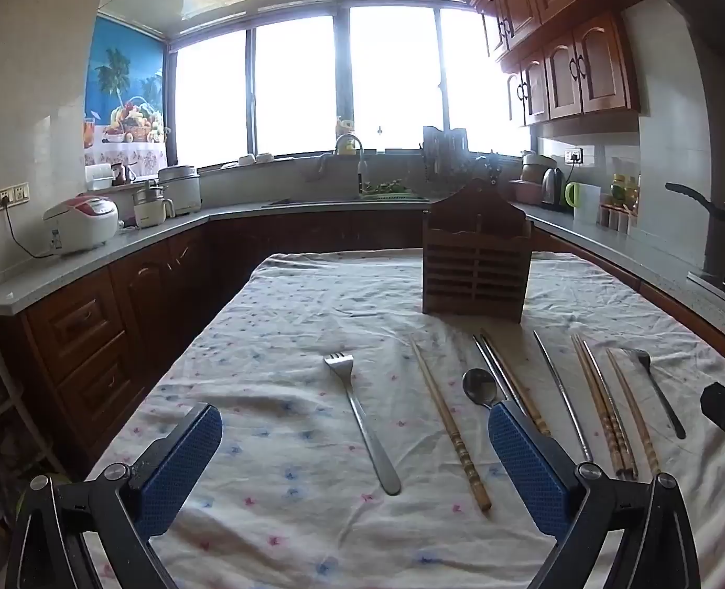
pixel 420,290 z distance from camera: 0.523m
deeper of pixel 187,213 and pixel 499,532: pixel 187,213
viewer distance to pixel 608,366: 0.293m
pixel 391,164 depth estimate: 1.844m
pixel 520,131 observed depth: 1.871m
